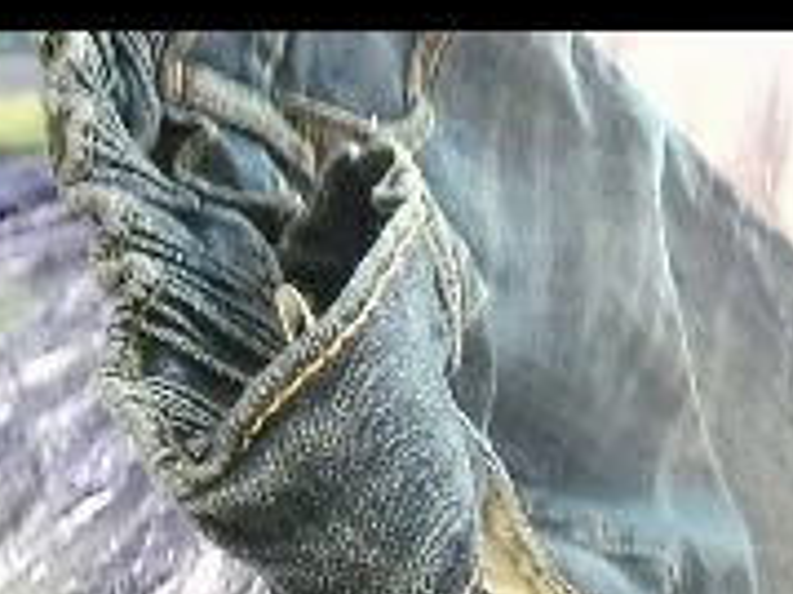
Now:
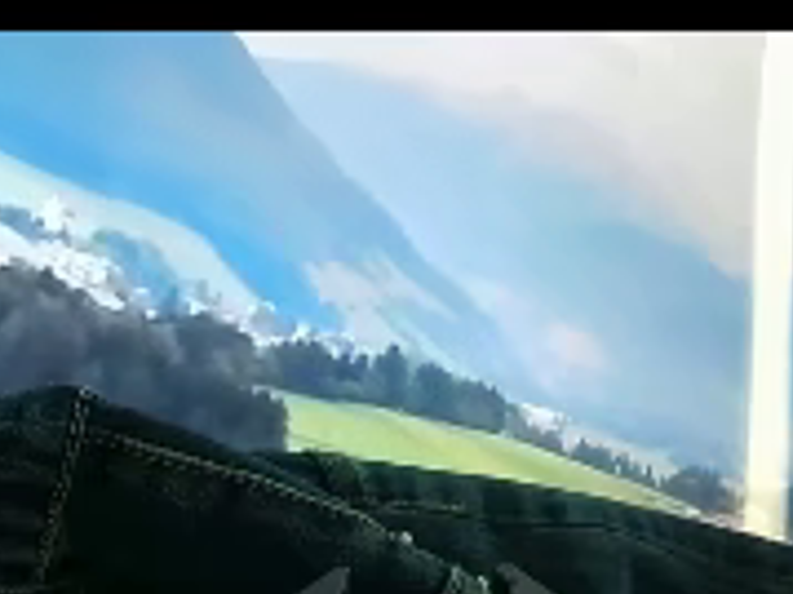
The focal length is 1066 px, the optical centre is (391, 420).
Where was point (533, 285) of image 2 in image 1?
out of view
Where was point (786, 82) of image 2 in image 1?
out of view
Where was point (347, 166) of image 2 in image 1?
out of view
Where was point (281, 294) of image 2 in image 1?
out of view
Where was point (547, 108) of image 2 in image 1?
out of view
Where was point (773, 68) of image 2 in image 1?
out of view
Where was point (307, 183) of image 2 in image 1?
out of view
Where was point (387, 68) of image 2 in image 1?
out of view
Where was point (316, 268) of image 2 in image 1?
out of view
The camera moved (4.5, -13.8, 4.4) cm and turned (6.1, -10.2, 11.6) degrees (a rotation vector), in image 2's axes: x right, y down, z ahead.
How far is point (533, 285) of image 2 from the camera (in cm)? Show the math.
Same point in image 1: out of view, so can't triangulate
Depth by eye: about 41.9 cm
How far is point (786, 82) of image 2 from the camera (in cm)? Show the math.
Same point in image 1: out of view, so can't triangulate
Depth by eye: about 54.3 cm
